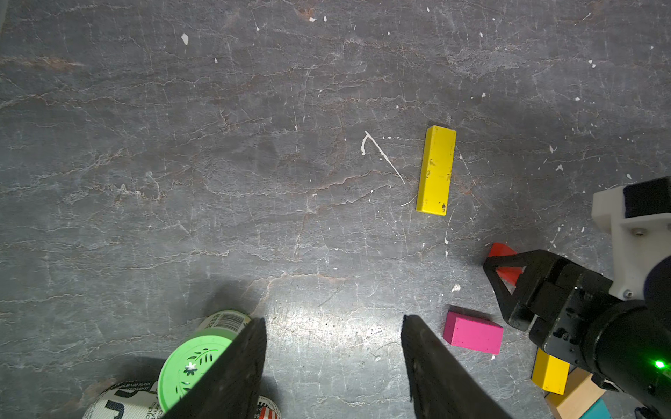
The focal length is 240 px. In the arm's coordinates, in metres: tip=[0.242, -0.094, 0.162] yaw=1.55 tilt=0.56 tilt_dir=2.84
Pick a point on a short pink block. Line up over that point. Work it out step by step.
Short pink block: pixel (474, 333)
Where the gripper would land: (310, 264)
Error right in the image ≈ 0.175 m
Error up in the image ≈ -0.072 m
Image right, in the arm's axes = (cos(yaw), sin(yaw)) = (cos(1.55), sin(1.55)) = (0.021, 1.000)
Image up, in the arm's axes = (-sin(yaw), cos(yaw)) = (-1.000, 0.021)
Move = error right · image right + error up · image up = 0.175 · (0.021, 1.000) + (-0.072) · (-1.000, 0.021) = (0.076, 0.173) m
Goal = tip + move = (0.242, -0.094) + (0.076, 0.173) = (0.318, 0.079) m
Distance to move = √(0.076² + 0.173²) = 0.189 m
Lined up to begin with (within 0.02 m)? 0.189 ≥ 0.02, so no
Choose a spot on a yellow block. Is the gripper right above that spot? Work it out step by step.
Yellow block: pixel (441, 137)
Where the gripper would land: (310, 264)
Error right in the image ≈ 0.139 m
Error up in the image ≈ 0.125 m
Image right, in the arm's axes = (cos(yaw), sin(yaw)) = (cos(1.55), sin(1.55)) = (0.021, 1.000)
Image up, in the arm's axes = (-sin(yaw), cos(yaw)) = (-1.000, 0.021)
Move = error right · image right + error up · image up = 0.139 · (0.021, 1.000) + 0.125 · (-1.000, 0.021) = (-0.122, 0.142) m
Goal = tip + move = (0.242, -0.094) + (-0.122, 0.142) = (0.120, 0.048) m
Distance to move = √((-0.122)² + 0.142²) = 0.187 m
Lined up (within 0.02 m)? 0.187 ≥ 0.02, so no
